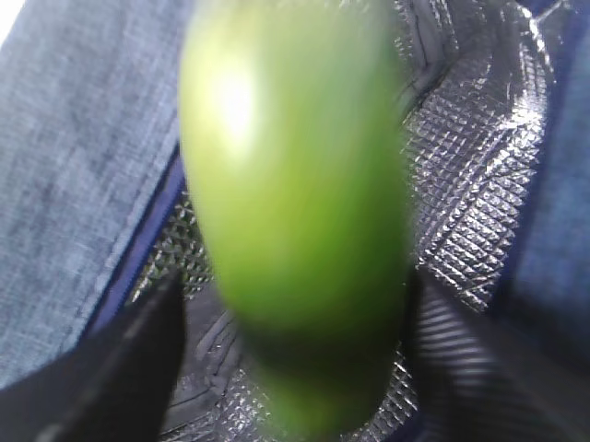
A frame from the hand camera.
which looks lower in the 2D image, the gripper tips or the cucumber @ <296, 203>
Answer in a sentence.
The gripper tips are lower in the 2D image.
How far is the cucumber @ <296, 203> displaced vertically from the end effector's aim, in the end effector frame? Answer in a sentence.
The up/down move of the end effector in its own frame that lines it up with the cucumber @ <296, 203> is 39mm up.
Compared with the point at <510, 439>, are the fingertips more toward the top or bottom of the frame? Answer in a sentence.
The fingertips are nearer the top of the frame than the point at <510, 439>.
